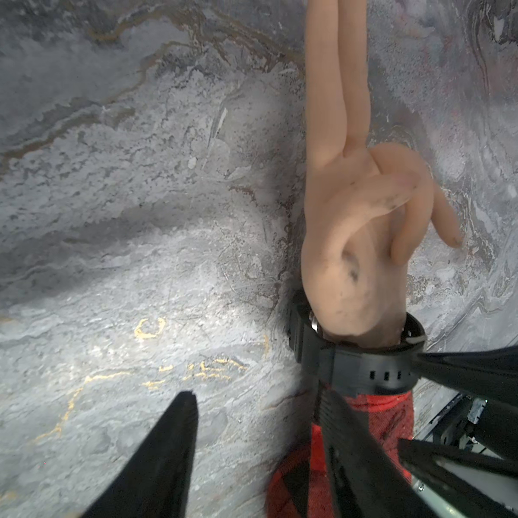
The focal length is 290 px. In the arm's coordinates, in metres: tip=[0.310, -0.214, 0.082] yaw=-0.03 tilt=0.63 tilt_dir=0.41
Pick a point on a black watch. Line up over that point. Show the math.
Black watch: at (357, 371)
Where the gripper would land: (188, 322)
Offset right in the image ≈ 0.075 m
Offset up in the image ≈ -0.027 m
Image right, in the arm's axes = (cos(yaw), sin(yaw)) = (cos(-0.03), sin(-0.03)) = (1.000, -0.030)
Image up, in the arm's axes = (-sin(yaw), cos(yaw)) = (0.030, 1.000)
Move = offset right * image right + offset up * image up = 0.075 * (1.000, -0.030) + (-0.027) * (0.030, 1.000) = (0.074, -0.029) m
New position = tip + move = (0.310, -0.214) + (0.074, -0.029) = (0.384, -0.243) m
Distance to move = sqrt(0.074^2 + (-0.029)^2) = 0.079 m
Already lined up (within 0.02 m)? 0.079 >= 0.02, so no
